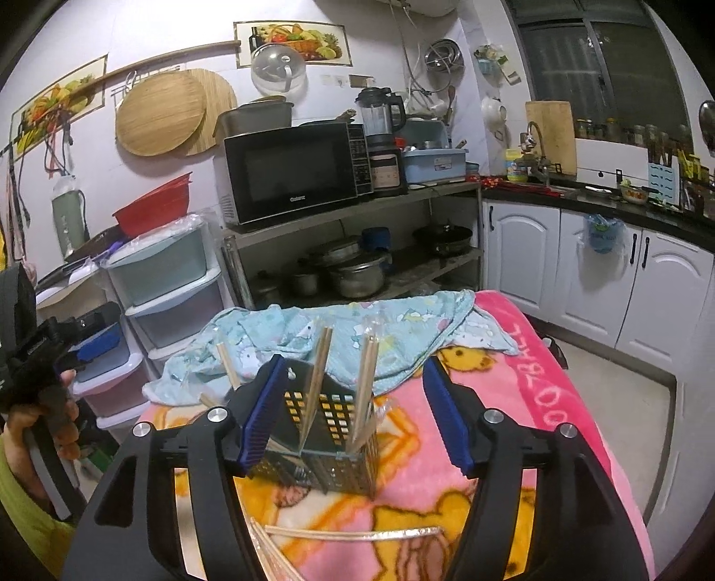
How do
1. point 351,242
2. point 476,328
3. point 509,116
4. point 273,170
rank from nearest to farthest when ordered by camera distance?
point 476,328
point 273,170
point 351,242
point 509,116

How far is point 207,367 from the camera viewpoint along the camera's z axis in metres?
0.471

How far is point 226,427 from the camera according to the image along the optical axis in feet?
0.223

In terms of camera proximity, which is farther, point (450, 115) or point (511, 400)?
point (450, 115)

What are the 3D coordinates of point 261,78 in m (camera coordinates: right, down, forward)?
(-0.396, -0.910, 0.847)

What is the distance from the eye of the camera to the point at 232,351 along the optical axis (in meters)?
0.516

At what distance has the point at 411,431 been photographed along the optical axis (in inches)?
13.28

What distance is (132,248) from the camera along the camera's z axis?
54.9 centimetres

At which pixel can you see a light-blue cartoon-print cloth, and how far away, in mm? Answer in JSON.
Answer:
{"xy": [402, 330], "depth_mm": 518}

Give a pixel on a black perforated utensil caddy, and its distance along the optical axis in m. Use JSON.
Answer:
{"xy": [328, 440], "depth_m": 0.302}

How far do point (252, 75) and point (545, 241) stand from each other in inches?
58.56

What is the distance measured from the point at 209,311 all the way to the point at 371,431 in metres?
0.718

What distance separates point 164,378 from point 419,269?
1064mm

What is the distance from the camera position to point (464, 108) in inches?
50.83

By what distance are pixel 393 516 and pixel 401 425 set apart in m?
0.140

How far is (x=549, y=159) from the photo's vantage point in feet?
3.859

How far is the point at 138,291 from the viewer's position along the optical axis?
24.27 inches

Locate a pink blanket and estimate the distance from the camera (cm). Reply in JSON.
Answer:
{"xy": [505, 371], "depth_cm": 39.2}

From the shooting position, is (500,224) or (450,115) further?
(450,115)

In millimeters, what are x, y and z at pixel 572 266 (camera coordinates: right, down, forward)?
(973, -122, 939)
